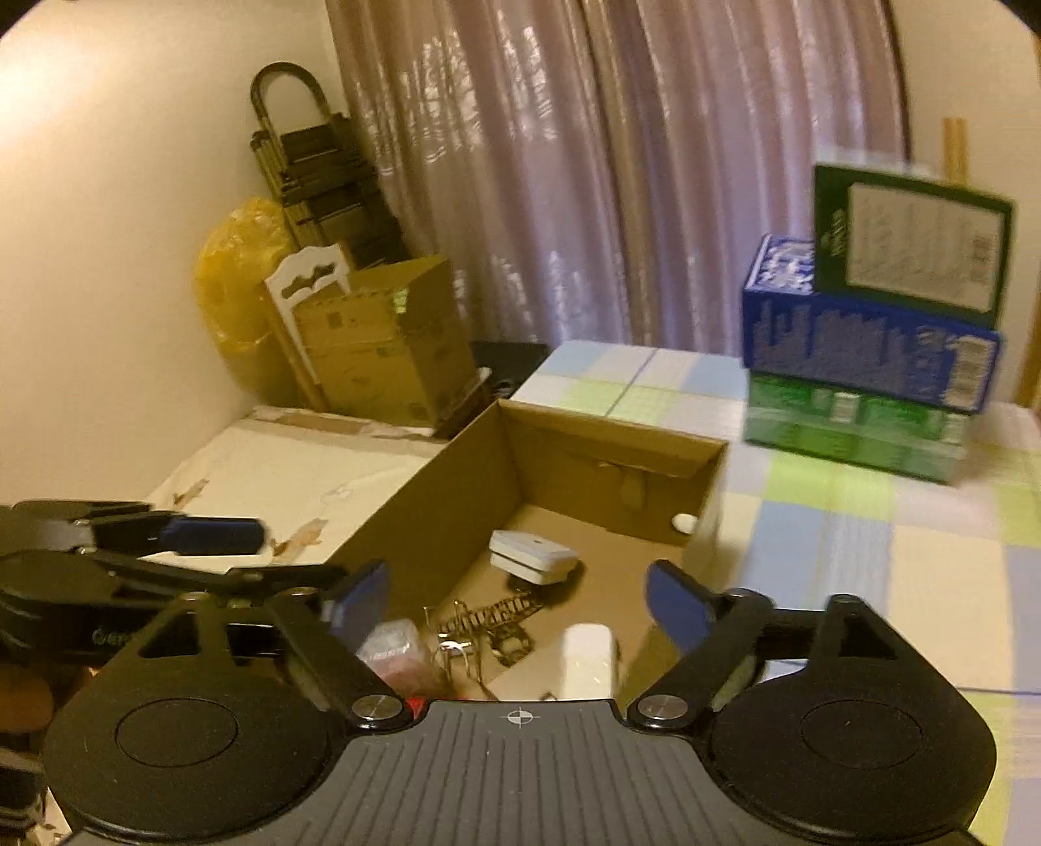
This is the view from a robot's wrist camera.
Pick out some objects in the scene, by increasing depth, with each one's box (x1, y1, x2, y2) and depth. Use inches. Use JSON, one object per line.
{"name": "white small box", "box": [489, 530, 578, 585], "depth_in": 14.9}
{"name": "blue box", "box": [742, 235, 1002, 413], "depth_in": 15.9}
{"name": "open cardboard box", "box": [329, 401, 727, 703], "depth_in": 16.4}
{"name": "green box", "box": [744, 373, 971, 482], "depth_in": 17.4}
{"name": "brown cardboard box", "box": [295, 257, 478, 427], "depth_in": 45.9}
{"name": "yellow plastic bag", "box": [194, 198, 301, 406], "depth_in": 48.2}

